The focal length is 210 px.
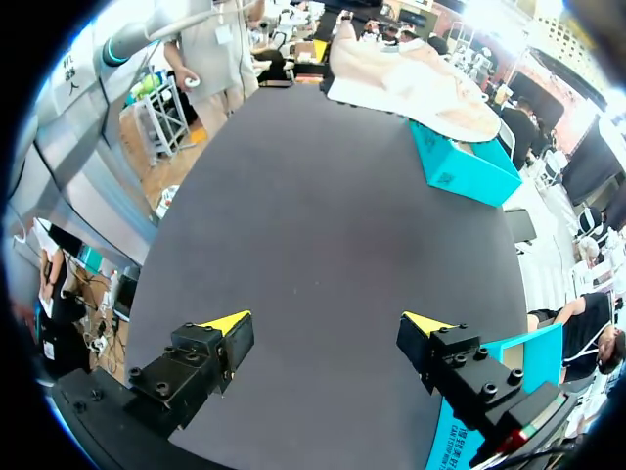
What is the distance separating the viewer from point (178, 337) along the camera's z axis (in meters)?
0.062

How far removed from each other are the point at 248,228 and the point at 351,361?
12.11 inches

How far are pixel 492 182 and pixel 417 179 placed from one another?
23.5 centimetres

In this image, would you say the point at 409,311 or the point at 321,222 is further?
the point at 321,222

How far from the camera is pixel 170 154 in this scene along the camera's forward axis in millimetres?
1472

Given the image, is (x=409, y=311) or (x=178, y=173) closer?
(x=409, y=311)

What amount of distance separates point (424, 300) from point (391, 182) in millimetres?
289

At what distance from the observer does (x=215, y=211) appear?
396mm

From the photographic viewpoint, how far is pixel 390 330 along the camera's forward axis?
12.66 inches

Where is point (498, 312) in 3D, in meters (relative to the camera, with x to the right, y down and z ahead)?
(0.410, 0.173, 0.345)

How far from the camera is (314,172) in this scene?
1.533 feet

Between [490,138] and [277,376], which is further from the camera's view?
[277,376]

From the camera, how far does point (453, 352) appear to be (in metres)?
0.060

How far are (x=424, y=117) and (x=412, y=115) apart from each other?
0.053 ft

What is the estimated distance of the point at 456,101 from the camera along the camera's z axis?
181 millimetres

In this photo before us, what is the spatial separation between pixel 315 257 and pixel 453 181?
16.28 inches

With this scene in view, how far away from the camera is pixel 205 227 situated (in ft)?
1.231

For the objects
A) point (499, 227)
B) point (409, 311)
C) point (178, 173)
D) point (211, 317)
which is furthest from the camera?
point (178, 173)

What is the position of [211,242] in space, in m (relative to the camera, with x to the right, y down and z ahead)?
(-0.229, 0.003, 0.362)

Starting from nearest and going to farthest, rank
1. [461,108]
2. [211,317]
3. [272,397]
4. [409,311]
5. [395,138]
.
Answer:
1. [461,108]
2. [272,397]
3. [211,317]
4. [409,311]
5. [395,138]

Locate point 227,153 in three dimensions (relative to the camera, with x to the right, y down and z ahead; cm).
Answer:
(-27.5, -24.1, 48.2)

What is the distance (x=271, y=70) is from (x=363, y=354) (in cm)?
246.9

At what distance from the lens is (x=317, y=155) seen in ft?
1.634
